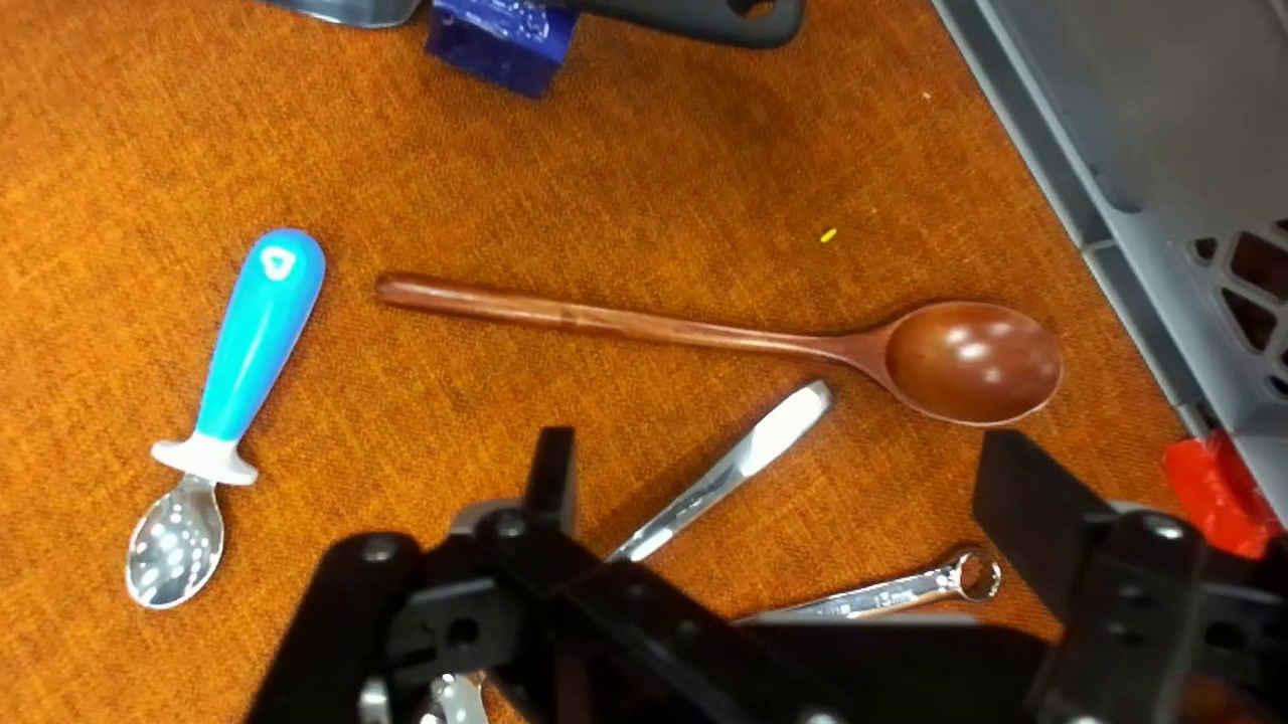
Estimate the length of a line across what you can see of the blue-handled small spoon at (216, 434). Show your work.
True size ~ 12.7 cm
Opposite edges: (140, 603), (307, 236)
Size in the image = sqrt((307 - 140)**2 + (603 - 236)**2) = 403 px
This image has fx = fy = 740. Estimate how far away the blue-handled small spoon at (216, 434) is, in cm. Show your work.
Distance from the camera = focal length * true size / size in the image = 740 * 12.7 / 403 = 23.3 cm
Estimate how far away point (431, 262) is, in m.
0.254
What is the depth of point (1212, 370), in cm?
25.4
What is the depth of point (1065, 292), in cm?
26.6
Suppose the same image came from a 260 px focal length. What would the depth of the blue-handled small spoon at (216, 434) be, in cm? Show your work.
Distance from the camera = focal length * true size / size in the image = 260 * 12.7 / 403 = 8.2 cm
